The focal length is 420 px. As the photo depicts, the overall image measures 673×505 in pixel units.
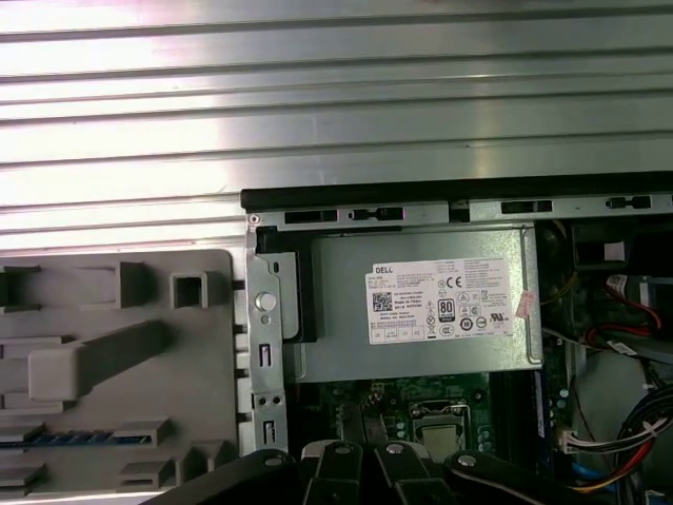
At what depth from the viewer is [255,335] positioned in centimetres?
20.7

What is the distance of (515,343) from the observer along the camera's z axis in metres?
0.223

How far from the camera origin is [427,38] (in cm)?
39.1

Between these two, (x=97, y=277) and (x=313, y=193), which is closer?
(x=313, y=193)

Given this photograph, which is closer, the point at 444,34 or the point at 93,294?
the point at 93,294

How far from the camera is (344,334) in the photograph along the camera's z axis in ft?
0.724

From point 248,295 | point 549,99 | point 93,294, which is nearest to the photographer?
point 248,295

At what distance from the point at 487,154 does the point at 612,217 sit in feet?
0.598

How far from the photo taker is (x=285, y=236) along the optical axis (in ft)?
0.697

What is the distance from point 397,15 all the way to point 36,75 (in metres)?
0.340

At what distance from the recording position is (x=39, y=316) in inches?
14.41

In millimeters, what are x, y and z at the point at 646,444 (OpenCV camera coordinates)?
(233, 145, 311)

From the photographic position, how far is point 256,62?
387 mm

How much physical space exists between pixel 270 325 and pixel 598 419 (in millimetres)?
336

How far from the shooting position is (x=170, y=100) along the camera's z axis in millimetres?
384

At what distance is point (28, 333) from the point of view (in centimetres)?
36.4

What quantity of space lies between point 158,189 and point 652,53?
0.480 metres

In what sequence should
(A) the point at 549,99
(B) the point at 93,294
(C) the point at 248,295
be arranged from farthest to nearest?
(A) the point at 549,99, (B) the point at 93,294, (C) the point at 248,295

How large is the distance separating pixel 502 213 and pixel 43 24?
439 millimetres

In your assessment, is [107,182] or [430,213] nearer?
[430,213]

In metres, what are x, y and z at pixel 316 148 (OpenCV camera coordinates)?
(-0.018, -0.096, 0.385)

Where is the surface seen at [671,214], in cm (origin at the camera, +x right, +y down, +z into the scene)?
(18.1, -2.1, 22.5)

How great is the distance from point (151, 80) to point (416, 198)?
0.993 feet
